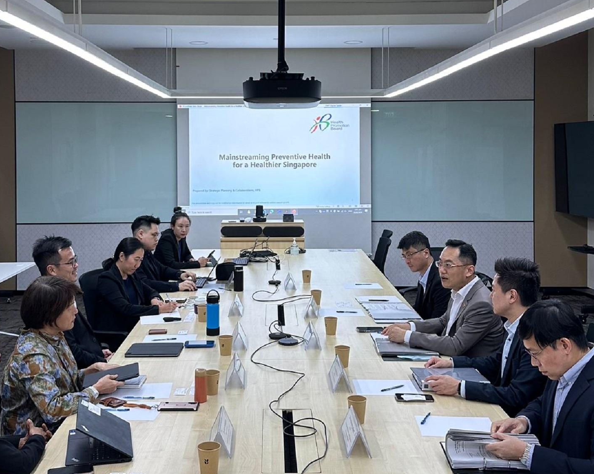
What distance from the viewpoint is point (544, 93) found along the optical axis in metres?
10.2

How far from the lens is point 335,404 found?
314 centimetres

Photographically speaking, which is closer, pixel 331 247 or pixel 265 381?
pixel 265 381

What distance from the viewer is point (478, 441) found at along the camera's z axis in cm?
261

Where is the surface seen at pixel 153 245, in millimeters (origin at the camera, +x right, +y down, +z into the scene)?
(-1279, 80, 6562)

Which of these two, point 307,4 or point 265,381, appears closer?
point 265,381

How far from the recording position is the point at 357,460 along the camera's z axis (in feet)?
8.44

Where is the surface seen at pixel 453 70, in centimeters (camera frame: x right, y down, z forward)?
(133, -142, 633)

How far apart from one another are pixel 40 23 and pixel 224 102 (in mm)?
6208

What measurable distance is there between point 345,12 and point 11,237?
5.46 metres

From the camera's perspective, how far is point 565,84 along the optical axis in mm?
10194

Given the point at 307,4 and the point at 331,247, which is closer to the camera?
the point at 307,4

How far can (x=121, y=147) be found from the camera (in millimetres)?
10205

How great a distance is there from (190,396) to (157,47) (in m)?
7.69

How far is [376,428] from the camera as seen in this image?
2.90 metres

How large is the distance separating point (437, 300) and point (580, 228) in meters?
5.89

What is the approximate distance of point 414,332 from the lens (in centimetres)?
408

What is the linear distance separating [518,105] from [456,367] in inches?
289

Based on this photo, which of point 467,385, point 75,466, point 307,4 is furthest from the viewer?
point 307,4

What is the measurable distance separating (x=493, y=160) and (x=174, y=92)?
448 cm

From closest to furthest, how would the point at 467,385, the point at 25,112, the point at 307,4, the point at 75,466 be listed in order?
the point at 75,466, the point at 467,385, the point at 307,4, the point at 25,112

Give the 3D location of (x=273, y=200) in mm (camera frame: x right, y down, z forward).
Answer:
(-337, -522, 10424)

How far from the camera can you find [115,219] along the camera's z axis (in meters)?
10.3
